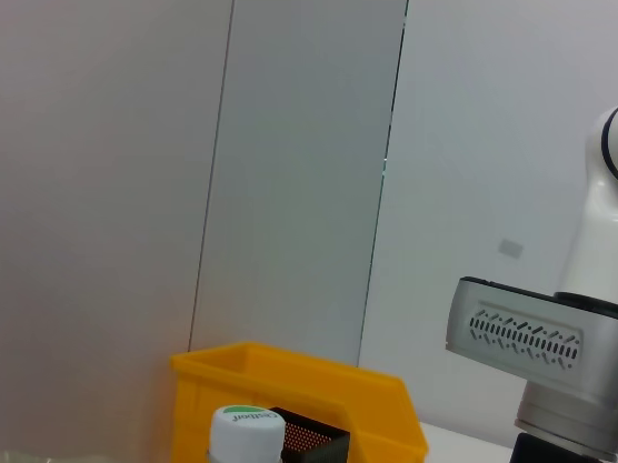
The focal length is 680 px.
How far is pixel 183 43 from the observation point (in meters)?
0.62

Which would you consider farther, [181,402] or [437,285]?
[437,285]

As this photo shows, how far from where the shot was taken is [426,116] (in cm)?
98.5

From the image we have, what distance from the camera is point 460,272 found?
96.4 cm

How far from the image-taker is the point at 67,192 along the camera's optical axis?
0.53 meters

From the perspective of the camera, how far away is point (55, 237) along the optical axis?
527 millimetres

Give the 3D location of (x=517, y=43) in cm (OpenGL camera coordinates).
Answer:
(28.0, 25.4, -93.4)

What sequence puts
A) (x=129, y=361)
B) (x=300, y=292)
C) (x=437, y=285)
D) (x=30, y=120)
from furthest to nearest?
1. (x=437, y=285)
2. (x=300, y=292)
3. (x=129, y=361)
4. (x=30, y=120)

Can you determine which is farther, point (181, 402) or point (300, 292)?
point (300, 292)

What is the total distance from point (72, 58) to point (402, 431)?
0.45 metres

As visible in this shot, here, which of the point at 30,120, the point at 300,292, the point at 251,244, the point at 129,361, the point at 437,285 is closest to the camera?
the point at 30,120

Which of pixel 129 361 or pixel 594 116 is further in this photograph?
pixel 594 116

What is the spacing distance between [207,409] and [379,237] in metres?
0.47

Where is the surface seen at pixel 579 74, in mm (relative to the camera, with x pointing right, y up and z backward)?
(351, 204, -903)

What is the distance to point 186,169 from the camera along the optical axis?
0.64 meters

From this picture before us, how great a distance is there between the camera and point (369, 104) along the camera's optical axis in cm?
94.1

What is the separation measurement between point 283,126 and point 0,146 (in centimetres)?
35.8

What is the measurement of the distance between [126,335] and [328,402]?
19.4 cm

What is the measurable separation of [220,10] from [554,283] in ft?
1.84

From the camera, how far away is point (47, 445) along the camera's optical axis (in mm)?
550

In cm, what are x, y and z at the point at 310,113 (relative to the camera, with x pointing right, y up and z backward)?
(0.2, 14.3, -82.0)

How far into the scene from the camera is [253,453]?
27.6cm

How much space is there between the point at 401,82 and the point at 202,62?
42.9 centimetres
